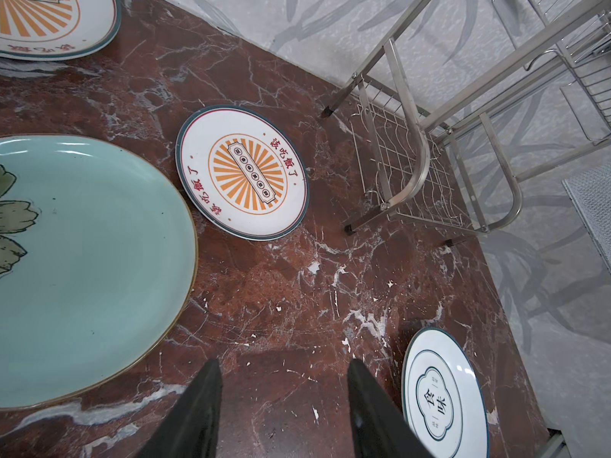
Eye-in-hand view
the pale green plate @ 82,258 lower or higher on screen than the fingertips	higher
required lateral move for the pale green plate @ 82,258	left
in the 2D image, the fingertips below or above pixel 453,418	above
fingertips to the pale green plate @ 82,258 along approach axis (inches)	4.7
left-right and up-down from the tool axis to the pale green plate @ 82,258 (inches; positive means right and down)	-6.8, 1.2
